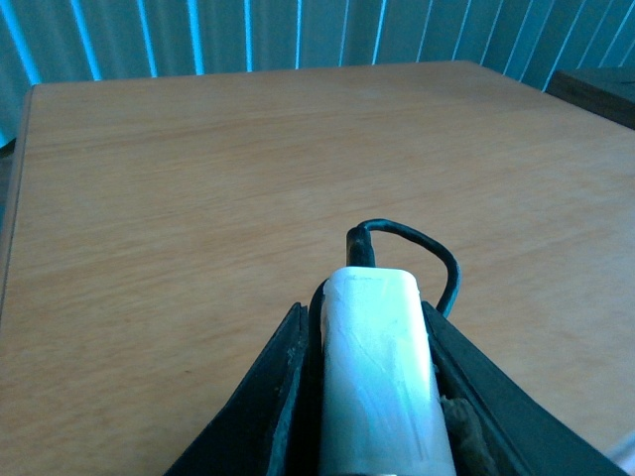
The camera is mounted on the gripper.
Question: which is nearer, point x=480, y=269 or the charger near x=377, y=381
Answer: the charger near x=377, y=381

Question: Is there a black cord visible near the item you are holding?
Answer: Yes, a black cord loops up just behind it.

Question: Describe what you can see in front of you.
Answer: A smooth white object with a rounded end is held between dark gripper fingers, with a black cord looping behind it. Beyond it is a broad, plain brown wood-like surface. At the top is a blue-green backdrop with bright vertical lines, and a dark object sits at the upper right.

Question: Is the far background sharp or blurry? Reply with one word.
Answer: Blurry

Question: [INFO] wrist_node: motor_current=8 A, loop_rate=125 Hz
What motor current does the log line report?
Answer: The log line reports a motor current of 8 A.

